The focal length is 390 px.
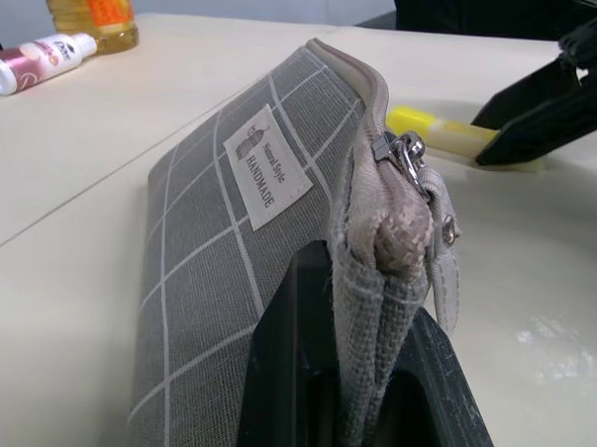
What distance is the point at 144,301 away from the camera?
167 millimetres

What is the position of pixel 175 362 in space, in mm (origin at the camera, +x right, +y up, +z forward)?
(-37, -43, 120)

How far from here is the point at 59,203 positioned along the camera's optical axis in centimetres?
25.4

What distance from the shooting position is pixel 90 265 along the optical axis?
0.207 meters

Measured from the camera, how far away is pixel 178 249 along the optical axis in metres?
0.158

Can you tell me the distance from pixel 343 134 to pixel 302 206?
0.083ft

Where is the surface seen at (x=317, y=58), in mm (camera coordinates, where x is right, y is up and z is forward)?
(8, 69, 163)

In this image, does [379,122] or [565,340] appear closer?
[379,122]

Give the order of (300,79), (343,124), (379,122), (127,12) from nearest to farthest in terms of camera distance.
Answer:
(379,122), (343,124), (300,79), (127,12)

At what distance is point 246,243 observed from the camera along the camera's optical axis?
0.128 meters

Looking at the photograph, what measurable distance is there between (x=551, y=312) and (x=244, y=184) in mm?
149

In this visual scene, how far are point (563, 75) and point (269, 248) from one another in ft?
0.790

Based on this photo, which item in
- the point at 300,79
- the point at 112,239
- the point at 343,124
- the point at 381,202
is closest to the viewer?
the point at 381,202

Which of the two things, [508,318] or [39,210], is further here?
[39,210]

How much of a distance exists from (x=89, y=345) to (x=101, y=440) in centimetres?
4.7

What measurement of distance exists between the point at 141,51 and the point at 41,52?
14.1cm

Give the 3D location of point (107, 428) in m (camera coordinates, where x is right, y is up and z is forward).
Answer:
(-0.066, -0.071, 0.135)

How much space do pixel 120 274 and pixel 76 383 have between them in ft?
0.200

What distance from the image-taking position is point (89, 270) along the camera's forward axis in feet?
0.672

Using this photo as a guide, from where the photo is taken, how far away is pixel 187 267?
0.475 feet

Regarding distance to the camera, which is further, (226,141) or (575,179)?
(575,179)

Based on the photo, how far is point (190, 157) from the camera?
0.202 m

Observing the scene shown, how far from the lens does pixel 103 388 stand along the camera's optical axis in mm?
149
